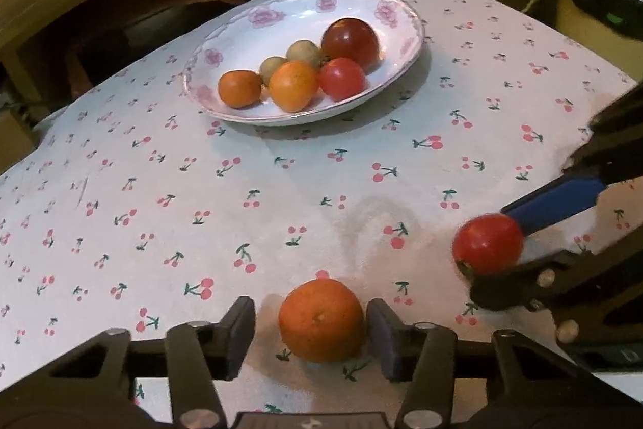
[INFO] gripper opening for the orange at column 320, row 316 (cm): 3.4
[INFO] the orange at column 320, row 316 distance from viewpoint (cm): 14.1
